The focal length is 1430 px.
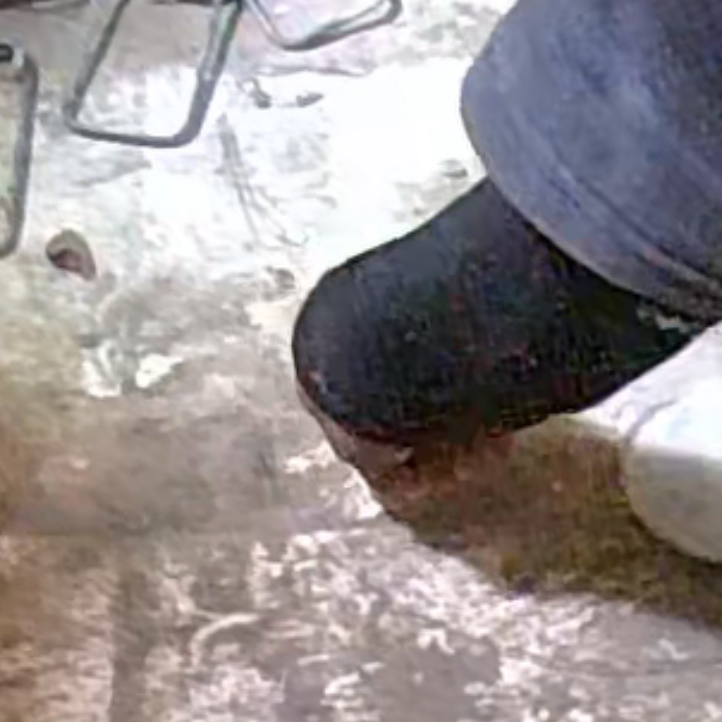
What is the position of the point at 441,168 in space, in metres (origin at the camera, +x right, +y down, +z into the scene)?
(0.042, -0.102, 0.773)

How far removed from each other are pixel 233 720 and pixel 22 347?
8.53 inches

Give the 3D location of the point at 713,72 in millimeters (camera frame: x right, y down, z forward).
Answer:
(83, -68, 350)

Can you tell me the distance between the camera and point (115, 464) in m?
0.667

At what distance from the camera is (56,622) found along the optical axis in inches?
24.56

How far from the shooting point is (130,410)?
687 mm

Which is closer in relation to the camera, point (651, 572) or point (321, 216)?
point (651, 572)

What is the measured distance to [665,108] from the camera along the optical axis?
36.2cm

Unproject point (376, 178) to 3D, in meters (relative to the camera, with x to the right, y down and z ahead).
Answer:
(0.008, -0.098, 0.771)

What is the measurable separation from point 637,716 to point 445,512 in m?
0.122

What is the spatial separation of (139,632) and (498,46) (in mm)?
335

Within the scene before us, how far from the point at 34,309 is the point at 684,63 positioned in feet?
1.428

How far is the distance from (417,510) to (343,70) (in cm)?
28.2

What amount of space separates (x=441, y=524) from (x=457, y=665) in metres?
0.066

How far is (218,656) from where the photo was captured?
24.55 inches

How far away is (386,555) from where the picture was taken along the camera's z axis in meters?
0.655

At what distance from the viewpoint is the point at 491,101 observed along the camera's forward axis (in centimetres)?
39.6

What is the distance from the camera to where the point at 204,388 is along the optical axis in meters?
0.697

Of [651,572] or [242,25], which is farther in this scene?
[242,25]

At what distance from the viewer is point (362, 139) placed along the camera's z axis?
2.572ft
